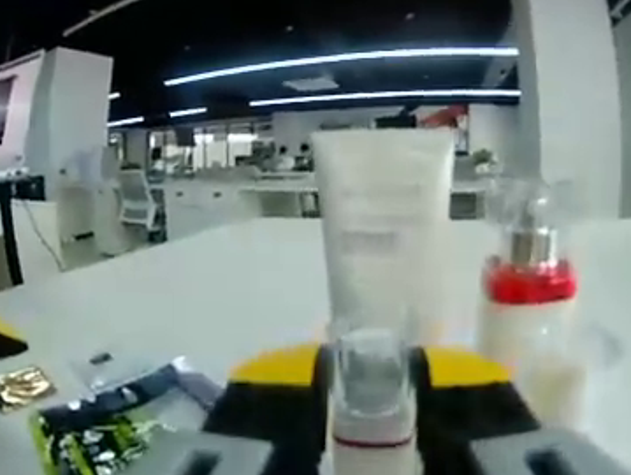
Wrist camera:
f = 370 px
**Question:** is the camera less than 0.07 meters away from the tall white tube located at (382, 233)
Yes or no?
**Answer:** No.

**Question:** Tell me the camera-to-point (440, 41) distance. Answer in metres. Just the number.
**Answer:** 3.75

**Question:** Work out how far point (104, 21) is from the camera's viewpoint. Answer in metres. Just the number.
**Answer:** 3.19

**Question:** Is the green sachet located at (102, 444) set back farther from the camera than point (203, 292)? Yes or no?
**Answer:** No.

